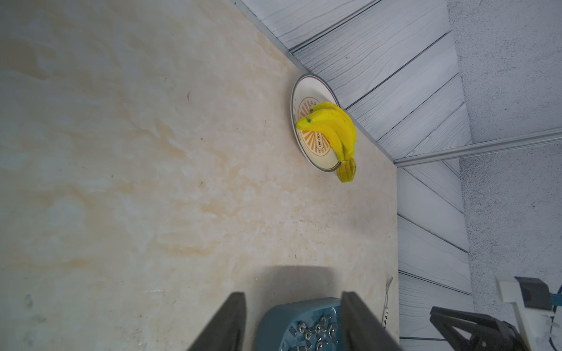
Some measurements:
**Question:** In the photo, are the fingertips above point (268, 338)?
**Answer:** Yes

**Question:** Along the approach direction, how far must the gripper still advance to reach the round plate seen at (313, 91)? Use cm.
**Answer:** 42.6 cm

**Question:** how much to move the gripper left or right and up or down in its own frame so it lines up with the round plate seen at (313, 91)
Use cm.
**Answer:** Right by 6.4 cm; up by 5.8 cm

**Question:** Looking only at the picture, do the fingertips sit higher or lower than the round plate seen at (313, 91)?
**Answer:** Lower

